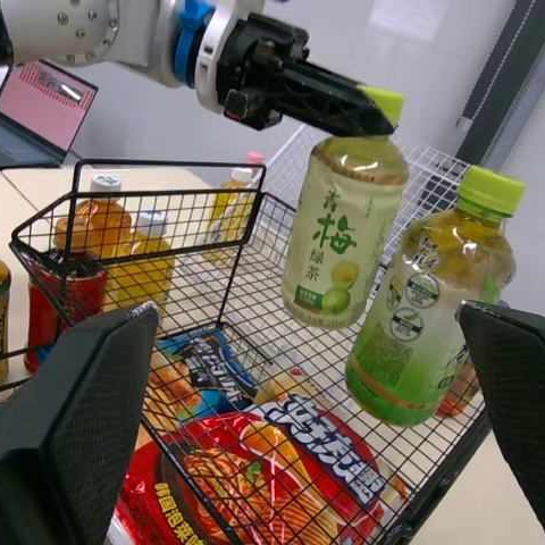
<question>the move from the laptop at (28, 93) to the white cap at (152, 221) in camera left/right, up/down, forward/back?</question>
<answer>Right by 56.2 cm / down by 44.3 cm / back by 78.1 cm.</answer>
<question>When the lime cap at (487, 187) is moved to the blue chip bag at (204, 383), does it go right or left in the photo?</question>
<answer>Left.</answer>
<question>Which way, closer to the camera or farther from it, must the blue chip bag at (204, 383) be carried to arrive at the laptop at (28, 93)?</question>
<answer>Farther.</answer>
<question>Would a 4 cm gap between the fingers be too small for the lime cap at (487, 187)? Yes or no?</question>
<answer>No.</answer>
